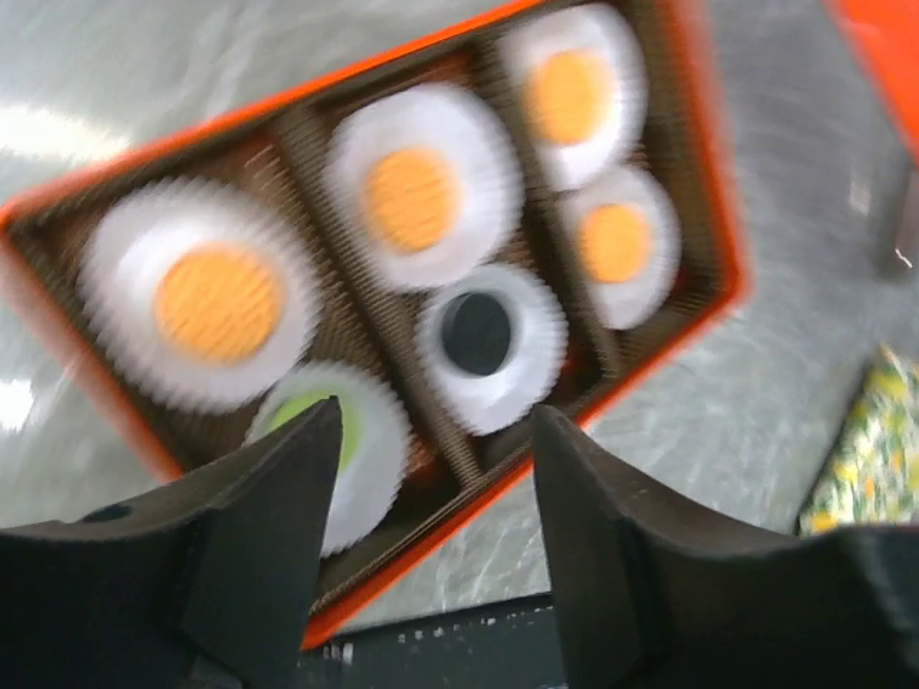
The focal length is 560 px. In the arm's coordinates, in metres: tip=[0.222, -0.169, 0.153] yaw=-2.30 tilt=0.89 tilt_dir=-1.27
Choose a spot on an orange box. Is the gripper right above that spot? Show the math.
Orange box: pixel (668, 27)
Going straight down, the gripper lands at: (295, 348)
Offset right in the image ≈ 0.193 m
Offset up in the image ≈ 0.166 m
Image right, in the arm's axes = (cos(yaw), sin(yaw)) = (cos(-2.30), sin(-2.30)) = (-0.666, -0.746)
Image up, in the arm's axes = (-sin(yaw), cos(yaw)) = (0.746, -0.666)
Move = offset right × image right + offset up × image up = 0.193 × (-0.666, -0.746) + 0.166 × (0.746, -0.666) = (-0.005, -0.255) m
Target = tip + move = (0.222, -0.169) + (-0.005, -0.255) = (0.217, -0.424) m
Length of the move = √((-0.005)² + (-0.255)²) = 0.255 m
Lined up (within 0.02 m)? 0.255 ≥ 0.02, so no
